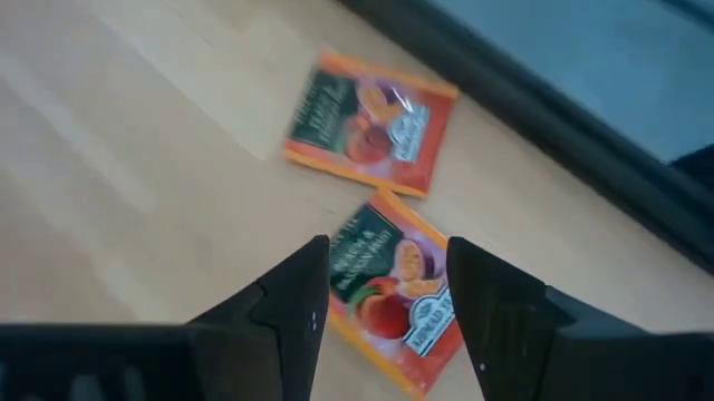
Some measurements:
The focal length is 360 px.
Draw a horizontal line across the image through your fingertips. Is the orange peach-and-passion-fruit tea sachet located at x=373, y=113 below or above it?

above

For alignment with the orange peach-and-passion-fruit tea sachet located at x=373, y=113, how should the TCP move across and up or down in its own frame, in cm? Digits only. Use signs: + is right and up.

-0.3, 3.2

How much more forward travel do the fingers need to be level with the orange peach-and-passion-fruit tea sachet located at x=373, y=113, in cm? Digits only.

9.2

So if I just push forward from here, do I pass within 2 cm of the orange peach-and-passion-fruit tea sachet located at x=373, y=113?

nope

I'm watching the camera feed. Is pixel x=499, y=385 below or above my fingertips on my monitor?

below

